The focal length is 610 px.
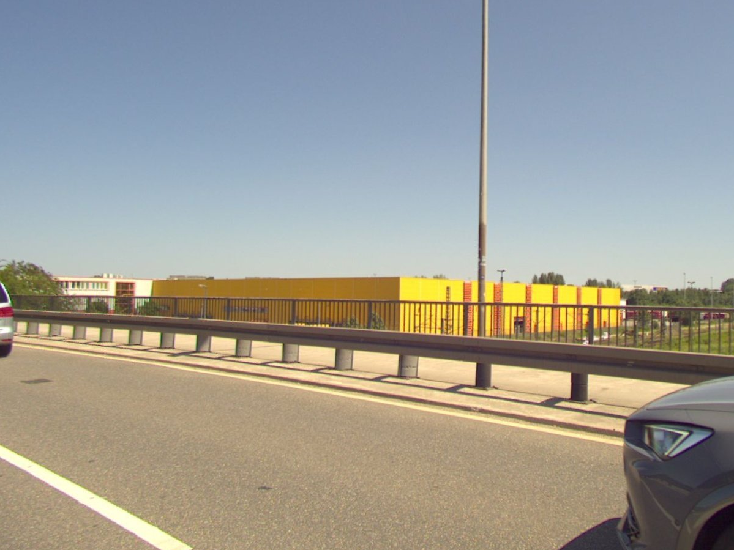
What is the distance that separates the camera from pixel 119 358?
1266 centimetres

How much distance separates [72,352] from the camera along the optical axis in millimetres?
14038

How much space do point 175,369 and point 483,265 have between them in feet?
18.9

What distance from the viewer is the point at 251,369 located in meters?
10.3

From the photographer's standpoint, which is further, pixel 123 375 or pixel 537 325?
pixel 123 375

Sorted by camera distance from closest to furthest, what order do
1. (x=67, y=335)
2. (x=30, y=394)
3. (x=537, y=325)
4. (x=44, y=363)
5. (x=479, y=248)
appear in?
(x=30, y=394) → (x=537, y=325) → (x=479, y=248) → (x=44, y=363) → (x=67, y=335)

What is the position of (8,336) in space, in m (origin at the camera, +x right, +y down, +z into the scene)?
(-6.63, 1.11, 12.25)

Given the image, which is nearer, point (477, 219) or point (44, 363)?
point (477, 219)

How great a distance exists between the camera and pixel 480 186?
11.2 m

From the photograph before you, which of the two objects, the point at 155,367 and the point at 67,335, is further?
the point at 67,335

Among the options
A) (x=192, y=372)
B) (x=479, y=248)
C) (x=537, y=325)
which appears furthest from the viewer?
(x=479, y=248)

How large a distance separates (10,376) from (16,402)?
270cm

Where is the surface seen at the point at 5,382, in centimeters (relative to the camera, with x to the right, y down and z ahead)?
(-550, 160, 1008)

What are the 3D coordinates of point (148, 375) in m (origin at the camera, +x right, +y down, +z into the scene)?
(-3.54, 1.59, 10.51)

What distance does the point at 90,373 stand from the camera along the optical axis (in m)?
10.9

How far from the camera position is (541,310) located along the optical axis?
9940mm

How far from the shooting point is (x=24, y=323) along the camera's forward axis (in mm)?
12466

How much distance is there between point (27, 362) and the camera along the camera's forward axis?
42.2 ft

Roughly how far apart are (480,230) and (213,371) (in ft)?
17.1

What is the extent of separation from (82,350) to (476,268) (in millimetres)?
9051

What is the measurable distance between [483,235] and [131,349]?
26.7 ft

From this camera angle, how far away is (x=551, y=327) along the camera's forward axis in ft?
31.9

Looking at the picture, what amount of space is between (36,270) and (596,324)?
235 ft
